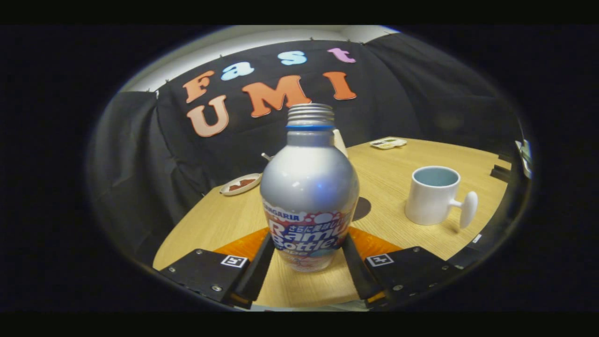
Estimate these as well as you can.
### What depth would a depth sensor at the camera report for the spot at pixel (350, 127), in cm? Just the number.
69.7

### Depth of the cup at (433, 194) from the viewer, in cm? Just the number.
12.6

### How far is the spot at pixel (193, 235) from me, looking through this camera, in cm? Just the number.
30.2

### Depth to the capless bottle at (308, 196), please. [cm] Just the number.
8.1

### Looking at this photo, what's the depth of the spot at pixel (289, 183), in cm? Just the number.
8.3

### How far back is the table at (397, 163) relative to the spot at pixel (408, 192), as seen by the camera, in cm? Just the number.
11.6

